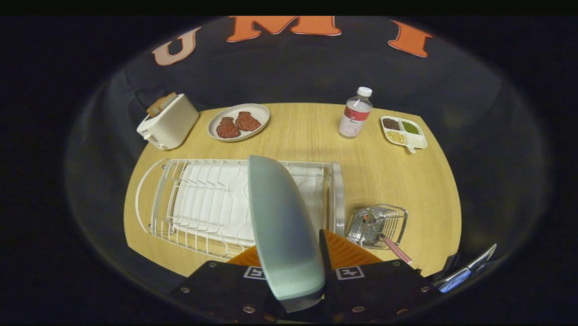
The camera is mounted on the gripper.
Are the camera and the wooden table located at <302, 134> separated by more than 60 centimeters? Nope.
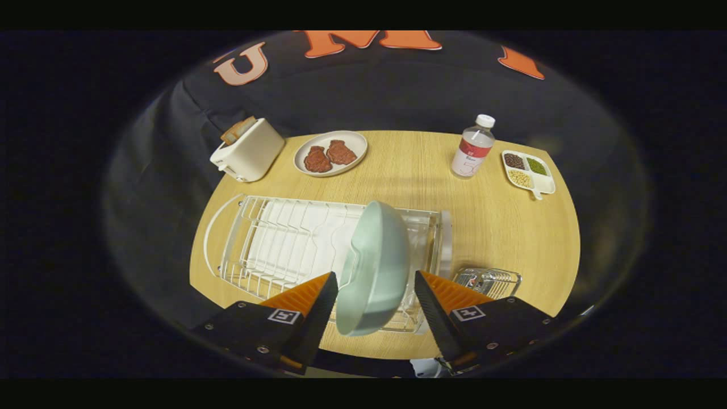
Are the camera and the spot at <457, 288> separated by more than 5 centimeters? Yep.
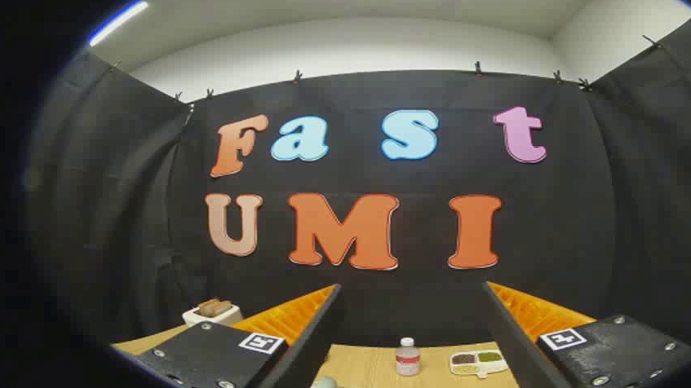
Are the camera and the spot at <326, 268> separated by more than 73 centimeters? Yep.
